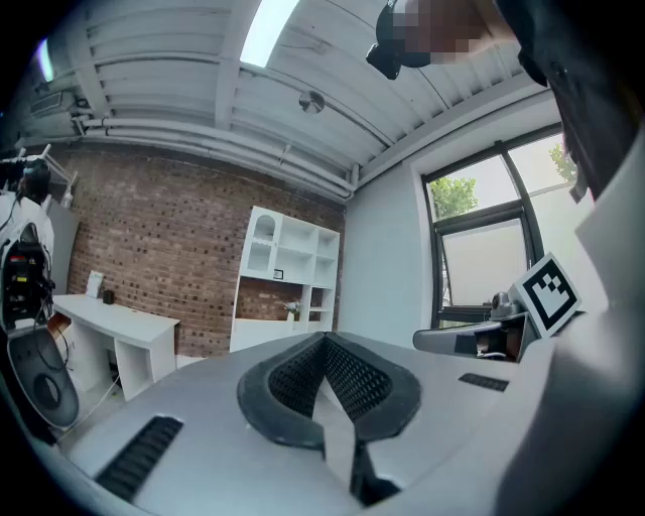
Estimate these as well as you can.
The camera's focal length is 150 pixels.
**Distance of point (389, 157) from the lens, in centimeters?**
about 149.4cm

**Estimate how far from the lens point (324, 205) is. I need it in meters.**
about 2.091m

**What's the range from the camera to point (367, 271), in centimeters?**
about 172.2cm

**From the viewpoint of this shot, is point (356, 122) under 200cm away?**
yes

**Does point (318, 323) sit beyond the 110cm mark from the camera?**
yes

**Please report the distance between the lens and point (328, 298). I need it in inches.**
about 65.9in

